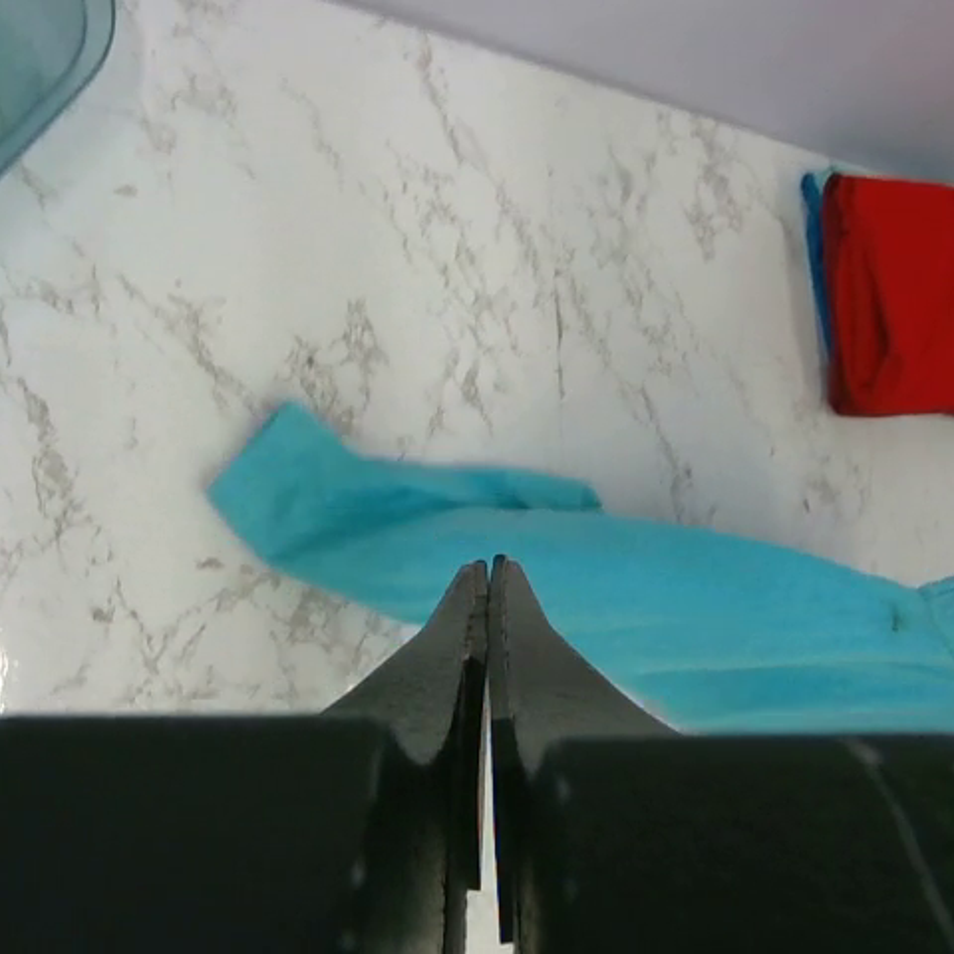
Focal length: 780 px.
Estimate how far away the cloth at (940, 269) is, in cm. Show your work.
True size ≈ 19.8 cm
Edges: (940, 185), (940, 410)
Apparent size = 410 - 185 = 225 px
Depth = focal length × true size / apparent size = 780 × 19.8 / 225 = 68.6 cm
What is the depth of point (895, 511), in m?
0.707
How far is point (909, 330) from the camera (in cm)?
62.1
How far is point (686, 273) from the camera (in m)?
0.642
